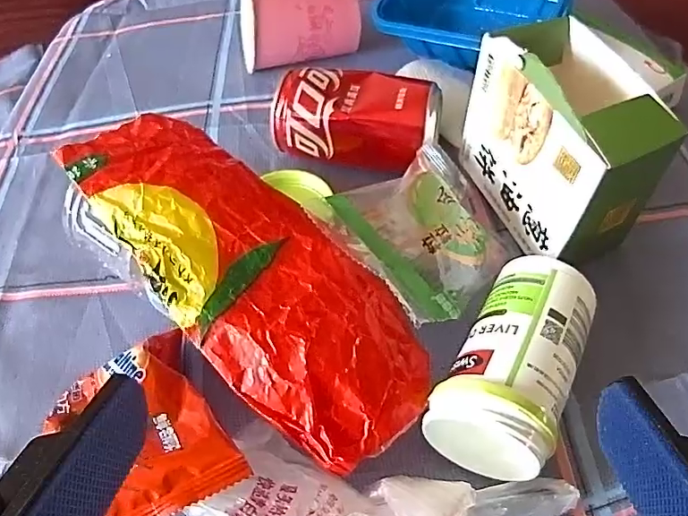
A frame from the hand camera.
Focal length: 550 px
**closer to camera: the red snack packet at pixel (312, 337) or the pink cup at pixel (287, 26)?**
the red snack packet

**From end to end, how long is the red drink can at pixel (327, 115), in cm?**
9.6 cm

